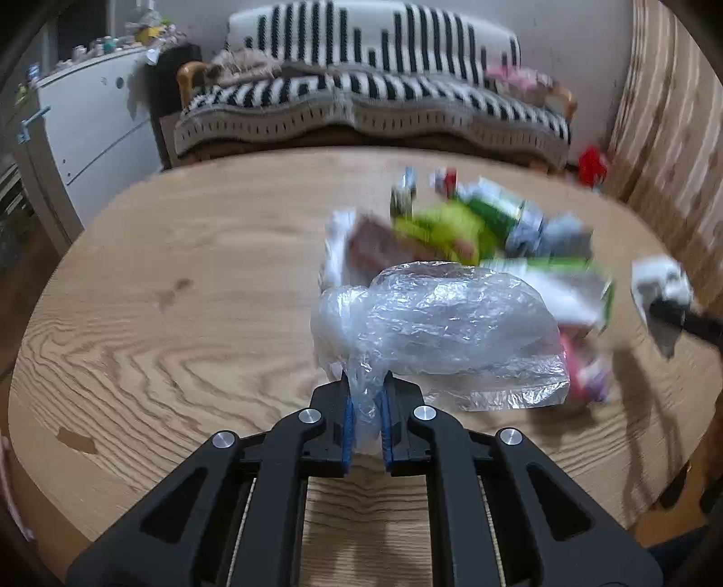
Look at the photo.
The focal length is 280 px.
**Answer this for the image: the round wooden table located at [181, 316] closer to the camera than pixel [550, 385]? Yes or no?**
No.

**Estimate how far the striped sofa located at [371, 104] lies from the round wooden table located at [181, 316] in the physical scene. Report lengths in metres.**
About 0.881 m.

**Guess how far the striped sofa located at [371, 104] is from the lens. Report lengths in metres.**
About 0.768 m.

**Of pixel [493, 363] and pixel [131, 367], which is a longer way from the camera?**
Pixel [131, 367].

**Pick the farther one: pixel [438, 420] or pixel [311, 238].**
Pixel [311, 238].

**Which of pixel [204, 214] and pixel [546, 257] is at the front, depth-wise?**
Pixel [546, 257].

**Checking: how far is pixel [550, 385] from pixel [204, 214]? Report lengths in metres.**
About 0.357 m.

